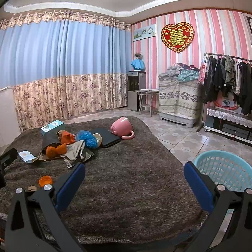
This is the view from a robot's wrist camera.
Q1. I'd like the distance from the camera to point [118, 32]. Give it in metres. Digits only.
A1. 2.490

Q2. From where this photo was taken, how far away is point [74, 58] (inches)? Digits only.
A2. 82.5

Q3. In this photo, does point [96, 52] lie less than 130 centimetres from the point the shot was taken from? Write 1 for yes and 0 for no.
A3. 0

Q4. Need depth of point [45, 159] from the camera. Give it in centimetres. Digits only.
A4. 33.4

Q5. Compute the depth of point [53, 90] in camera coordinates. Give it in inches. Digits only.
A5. 80.4

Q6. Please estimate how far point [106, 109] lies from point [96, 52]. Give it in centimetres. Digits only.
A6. 145.6

